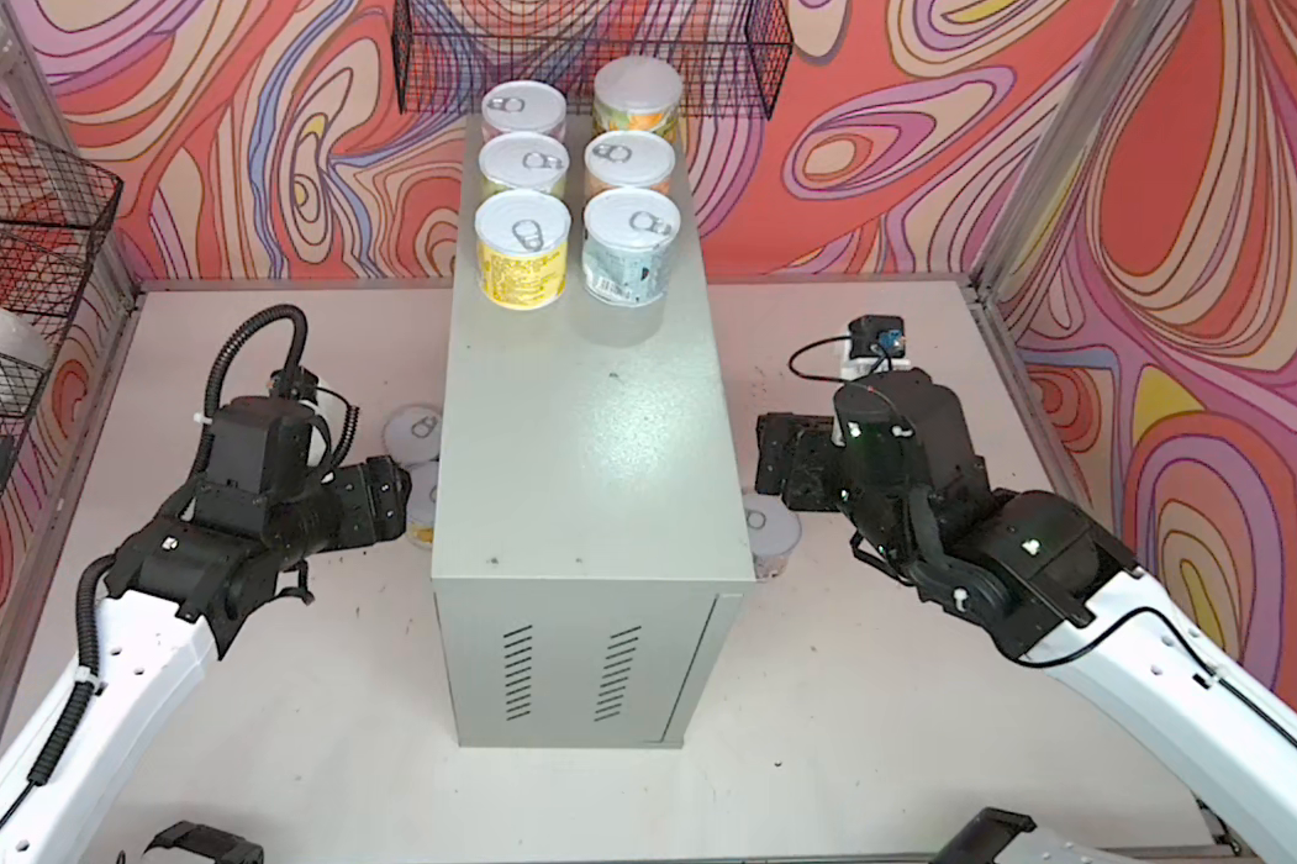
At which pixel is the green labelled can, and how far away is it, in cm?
(517, 161), 76.0 cm
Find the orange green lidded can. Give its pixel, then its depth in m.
(643, 93), 0.783 m
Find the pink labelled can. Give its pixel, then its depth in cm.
(516, 105), 80.7 cm
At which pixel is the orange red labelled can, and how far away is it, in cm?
(618, 158), 76.1 cm
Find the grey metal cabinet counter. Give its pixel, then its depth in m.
(591, 549), 0.589 m
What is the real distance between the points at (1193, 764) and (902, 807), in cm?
42.3
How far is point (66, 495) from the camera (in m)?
1.071
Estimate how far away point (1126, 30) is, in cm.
97.7
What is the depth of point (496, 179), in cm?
74.3
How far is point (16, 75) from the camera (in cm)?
97.7
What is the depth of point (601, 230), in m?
0.701
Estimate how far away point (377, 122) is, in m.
1.099
